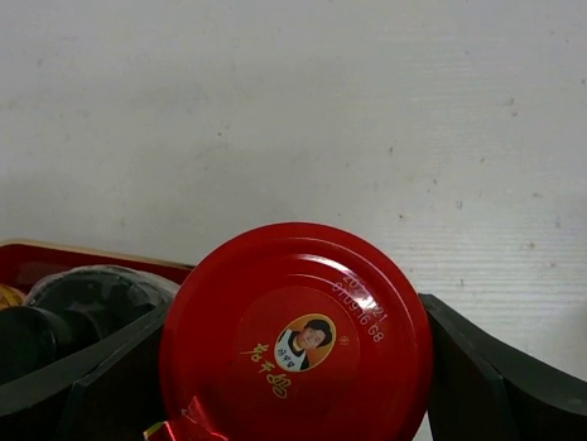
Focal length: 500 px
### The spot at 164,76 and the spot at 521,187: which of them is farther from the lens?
The spot at 164,76

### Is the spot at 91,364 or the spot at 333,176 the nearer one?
The spot at 91,364

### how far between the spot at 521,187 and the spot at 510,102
Approx. 2.1 inches

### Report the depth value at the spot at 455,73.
Approx. 11.8 inches

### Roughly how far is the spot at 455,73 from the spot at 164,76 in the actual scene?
Approx. 7.1 inches

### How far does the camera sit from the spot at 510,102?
Approx. 11.4 inches

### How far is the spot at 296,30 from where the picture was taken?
Approx. 12.6 inches

